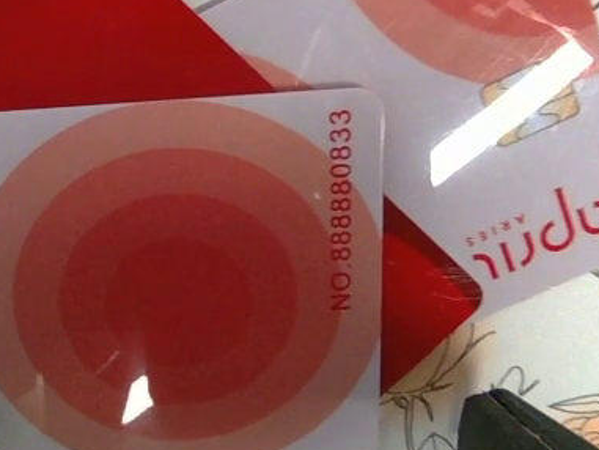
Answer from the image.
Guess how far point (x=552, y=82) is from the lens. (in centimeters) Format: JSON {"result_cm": 9.0}
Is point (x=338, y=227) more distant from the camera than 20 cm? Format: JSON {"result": false}
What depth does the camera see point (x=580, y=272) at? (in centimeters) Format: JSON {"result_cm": 10.0}
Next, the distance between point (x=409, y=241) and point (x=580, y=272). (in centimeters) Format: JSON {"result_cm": 2.5}
